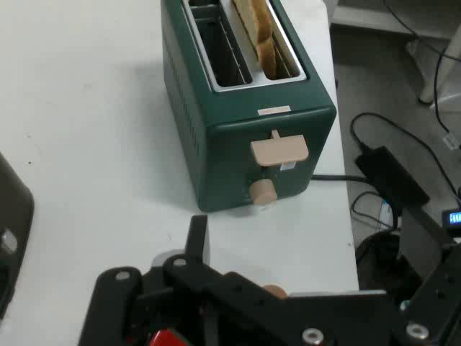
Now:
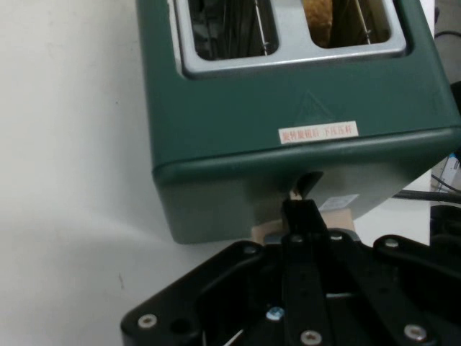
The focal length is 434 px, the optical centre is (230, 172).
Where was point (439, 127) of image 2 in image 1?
[323, 106]
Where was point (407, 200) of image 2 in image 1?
[333, 181]
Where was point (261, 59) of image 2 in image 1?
[245, 85]
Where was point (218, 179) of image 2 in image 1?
[233, 134]
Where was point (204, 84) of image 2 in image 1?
[223, 96]
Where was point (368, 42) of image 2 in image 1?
[290, 77]
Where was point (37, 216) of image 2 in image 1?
[111, 207]
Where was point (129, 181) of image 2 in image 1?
[165, 183]
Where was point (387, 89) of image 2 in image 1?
[300, 93]
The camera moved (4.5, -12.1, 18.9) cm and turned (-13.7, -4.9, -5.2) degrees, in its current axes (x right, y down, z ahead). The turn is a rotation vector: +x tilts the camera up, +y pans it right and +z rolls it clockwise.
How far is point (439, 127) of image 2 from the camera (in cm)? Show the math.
Same point in image 1: (323, 106)
Lens distortion: small
With the camera's turn undone = (323, 106) rotated by (13.7, 4.9, 5.2) degrees = (382, 2)
Disparity in y = 2 - 127 = -125 px
Pixels from centre = 2 - 172 = -170 px
Depth = (focal length * move down - pixels from centre * move ahead) / disparity = (434 * (-12.1) - (-170) * 18.9) / (-125) = (-5251.4 - (-3213)) / (-125) = -2038.4 / (-125) = 16.3 cm
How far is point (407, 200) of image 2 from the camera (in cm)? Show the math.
Same point in image 1: (333, 181)
Lens distortion: small
With the camera's turn undone = (333, 181) rotated by (13.7, 4.9, 5.2) degrees = (379, 86)
Disparity in y = 86 - 200 = -114 px
Pixels from centre = 86 - 172 = -86 px
Depth = (focal length * move down - pixels from centre * move ahead) / disparity = (434 * (-12.1) - (-86) * 18.9) / (-114) = (-5251.4 - (-1625.4)) / (-114) = -3626 / (-114) = 31.8 cm
